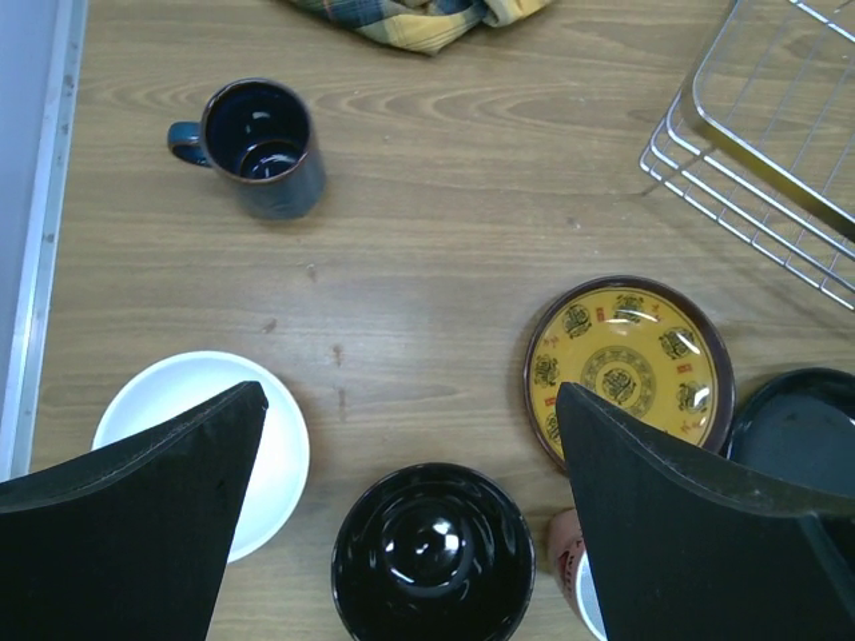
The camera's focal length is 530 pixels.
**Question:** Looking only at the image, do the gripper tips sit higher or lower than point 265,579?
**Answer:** Higher.

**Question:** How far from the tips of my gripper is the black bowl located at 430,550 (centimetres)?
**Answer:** About 22 cm.

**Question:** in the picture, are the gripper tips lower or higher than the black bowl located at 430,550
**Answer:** Higher.

